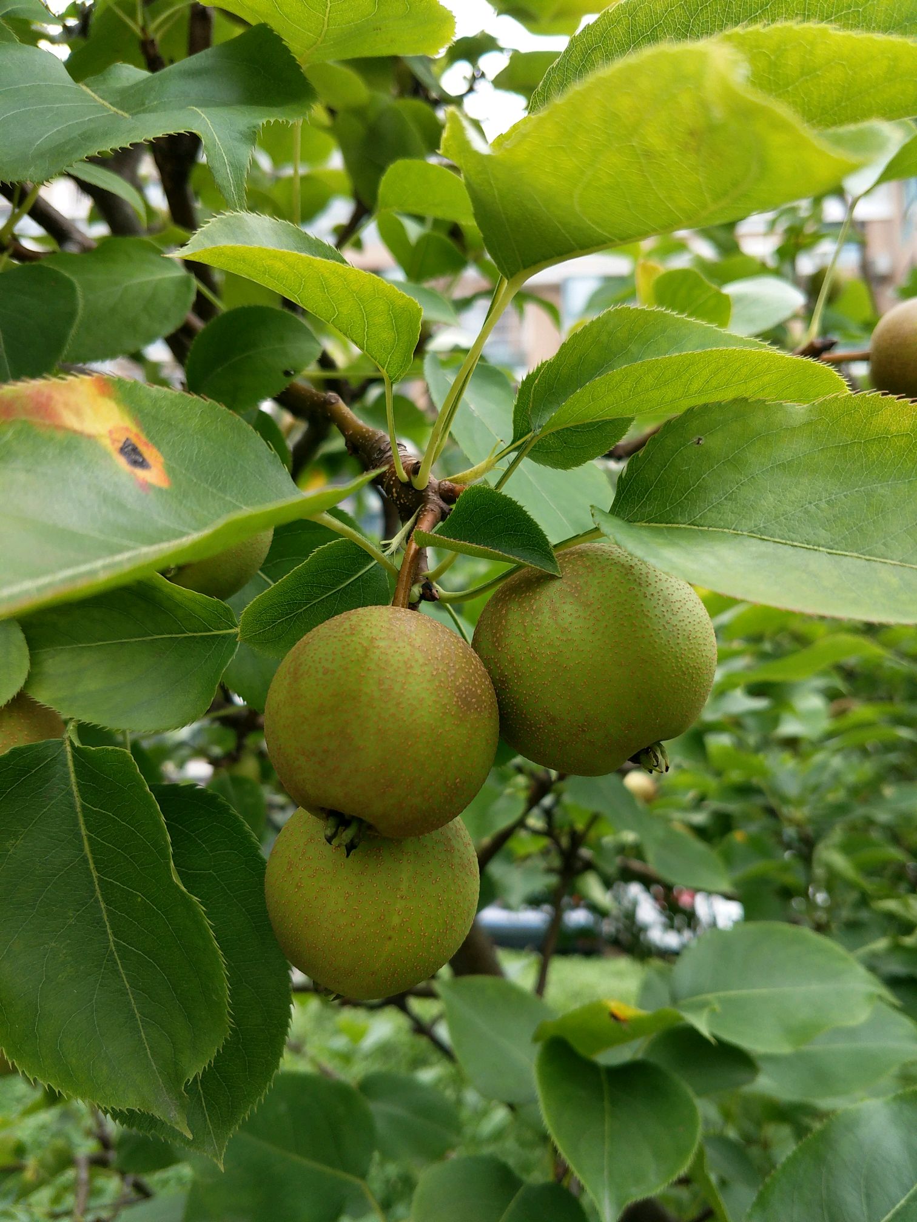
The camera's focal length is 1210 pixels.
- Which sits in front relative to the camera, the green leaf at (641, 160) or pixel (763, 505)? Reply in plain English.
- The green leaf at (641, 160) is closest.
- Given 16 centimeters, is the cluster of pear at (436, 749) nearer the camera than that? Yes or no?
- No.
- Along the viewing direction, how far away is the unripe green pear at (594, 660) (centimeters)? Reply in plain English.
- It's about 28.3 centimeters away.
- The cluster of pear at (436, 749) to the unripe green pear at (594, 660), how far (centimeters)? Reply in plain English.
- roughly 4.4 centimeters
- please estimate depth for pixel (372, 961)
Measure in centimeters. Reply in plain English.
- Close to 27.8 centimeters.
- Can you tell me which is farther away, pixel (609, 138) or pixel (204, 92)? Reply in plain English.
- Looks like pixel (204, 92).
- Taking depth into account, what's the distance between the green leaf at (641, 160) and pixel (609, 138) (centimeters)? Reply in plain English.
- I get 0.8 centimeters.
